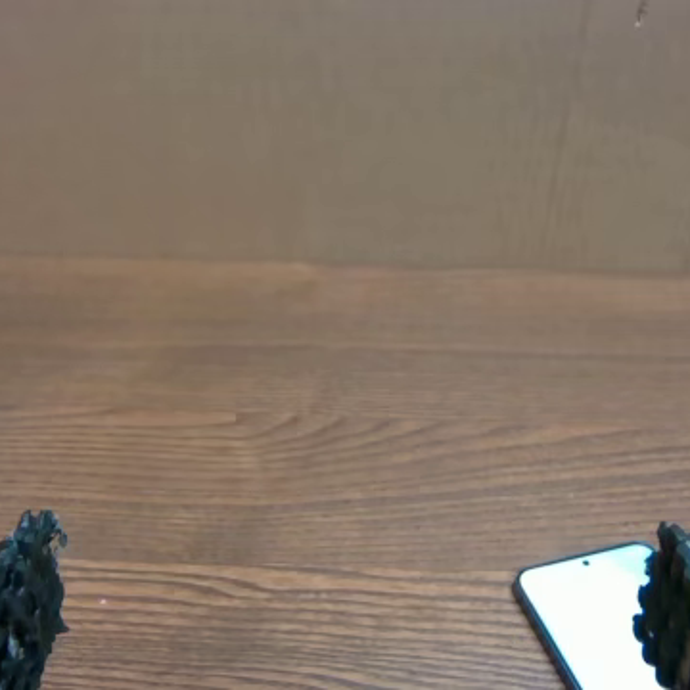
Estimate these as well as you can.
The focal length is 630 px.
how far is the hand from the phone at the finger tips
Write numbers in words. Answer: Two hundred twenty-six millimetres.
